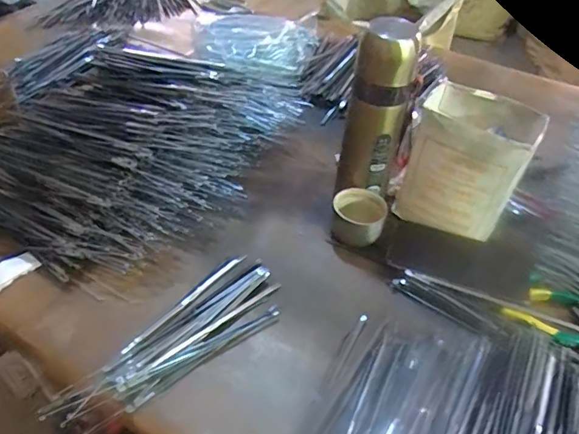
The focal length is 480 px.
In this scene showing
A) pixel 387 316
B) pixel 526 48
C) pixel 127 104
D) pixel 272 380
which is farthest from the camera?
pixel 526 48

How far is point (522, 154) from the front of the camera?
48.0 cm

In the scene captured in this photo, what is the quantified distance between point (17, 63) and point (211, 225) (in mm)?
475

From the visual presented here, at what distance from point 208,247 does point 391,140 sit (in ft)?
0.811

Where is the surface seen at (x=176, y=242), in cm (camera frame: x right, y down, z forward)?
(-13.2, 2.9, 56.3)

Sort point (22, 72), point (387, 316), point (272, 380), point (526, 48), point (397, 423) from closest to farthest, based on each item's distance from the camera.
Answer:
1. point (397, 423)
2. point (272, 380)
3. point (387, 316)
4. point (22, 72)
5. point (526, 48)

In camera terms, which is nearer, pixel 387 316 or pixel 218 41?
pixel 387 316

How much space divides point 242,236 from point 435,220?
0.231 meters

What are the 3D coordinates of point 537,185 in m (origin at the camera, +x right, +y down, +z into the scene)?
(0.337, -0.043, 0.657)

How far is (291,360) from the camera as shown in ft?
1.555

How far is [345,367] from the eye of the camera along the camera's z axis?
0.468 metres

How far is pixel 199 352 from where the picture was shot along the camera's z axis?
0.466 meters

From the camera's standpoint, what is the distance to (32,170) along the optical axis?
0.539m

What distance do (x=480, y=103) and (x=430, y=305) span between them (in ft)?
0.792

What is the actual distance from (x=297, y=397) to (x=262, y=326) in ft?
0.267

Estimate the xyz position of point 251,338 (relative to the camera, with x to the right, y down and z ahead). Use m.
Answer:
(-0.038, 0.122, 0.486)

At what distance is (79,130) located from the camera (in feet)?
1.789

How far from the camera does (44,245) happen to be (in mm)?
520

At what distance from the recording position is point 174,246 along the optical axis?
56.3 centimetres

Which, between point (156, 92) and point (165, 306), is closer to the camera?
point (165, 306)

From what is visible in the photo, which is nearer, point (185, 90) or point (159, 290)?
point (159, 290)

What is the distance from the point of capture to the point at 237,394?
0.447 metres

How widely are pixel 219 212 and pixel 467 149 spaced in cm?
30.0
